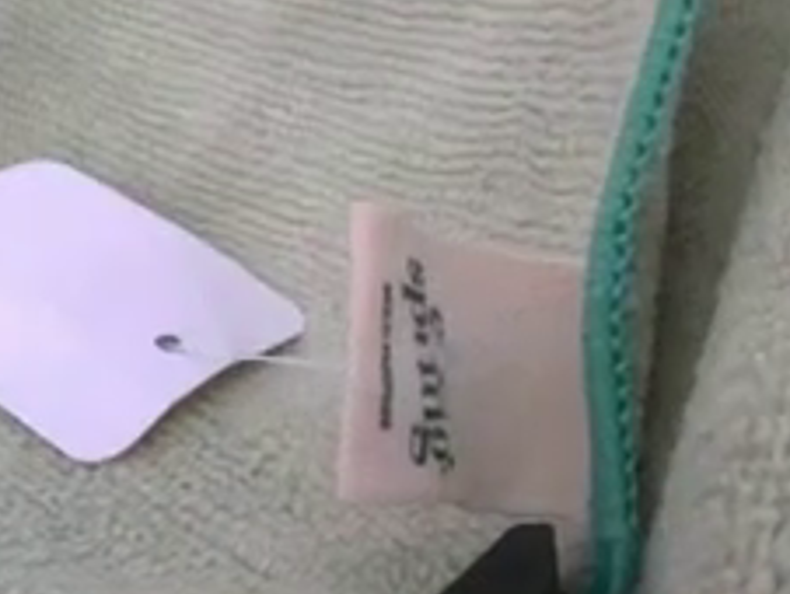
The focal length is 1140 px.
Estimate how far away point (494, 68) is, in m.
0.136
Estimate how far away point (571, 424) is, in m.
0.122
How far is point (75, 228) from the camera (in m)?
0.141
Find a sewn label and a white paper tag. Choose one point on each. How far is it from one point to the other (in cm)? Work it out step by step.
Sewn label: pixel (456, 400), depth ≈ 12.3 cm
White paper tag: pixel (61, 302), depth ≈ 13.5 cm
Gap in the image plane ≈ 5.0 cm
Depth gap = 13.5 − 12.3 = 1.2 cm
Total distance = √(gap in the image plane² + depth gap²) = √(5.0² + 1.2²) = 5.1 cm
